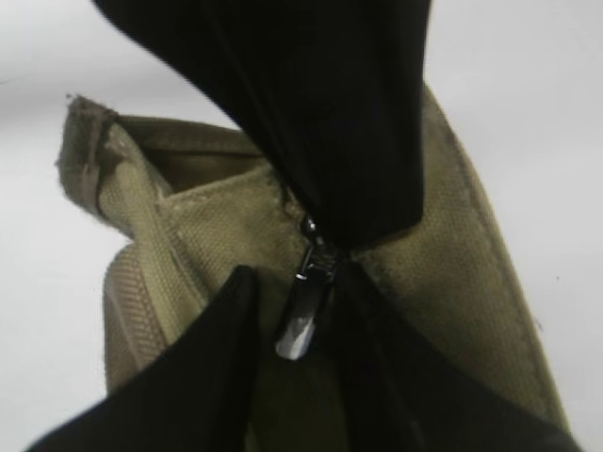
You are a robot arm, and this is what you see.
Operator: Range to pixel (502,410)? (Unit: cm) No need to be exact.
Robot: 6
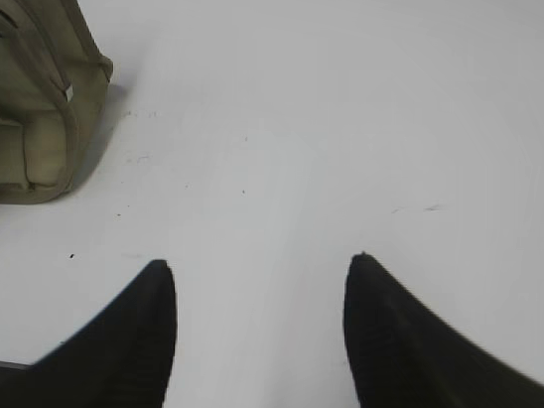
Operator: Range to pixel (116,93)? (Unit: cm) No need to be exact.
Robot: 47
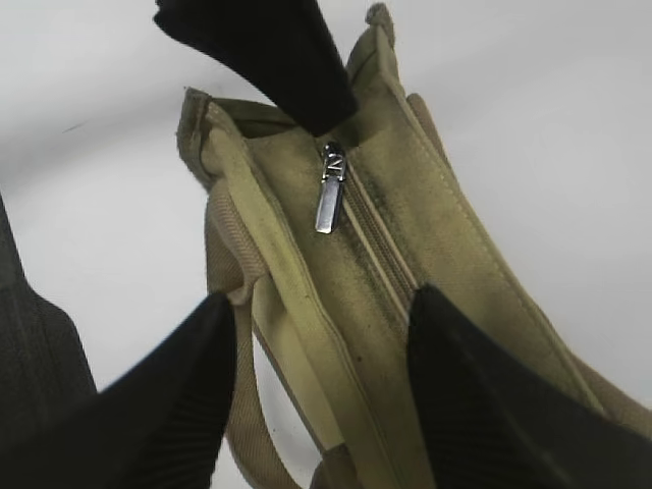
Operator: Range to pixel (425,64)? (Unit: cm) No need to be exact.
Robot: 39
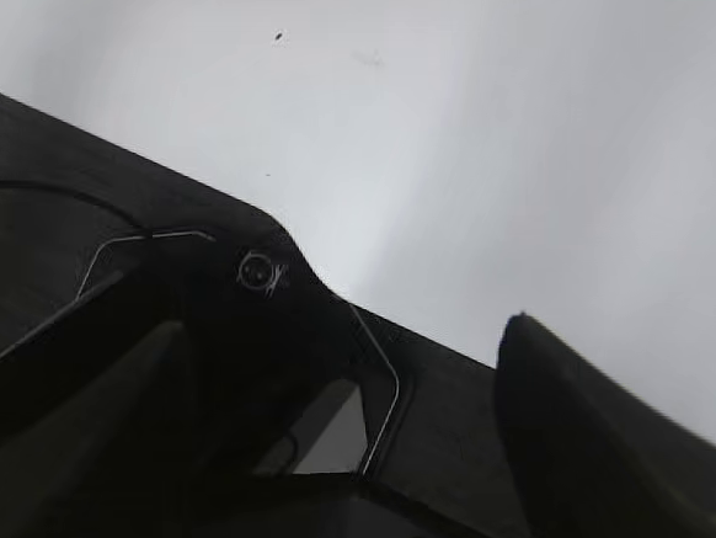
Operator: Range to pixel (365,46)? (Unit: cm) No need to be exact.
Robot: 29
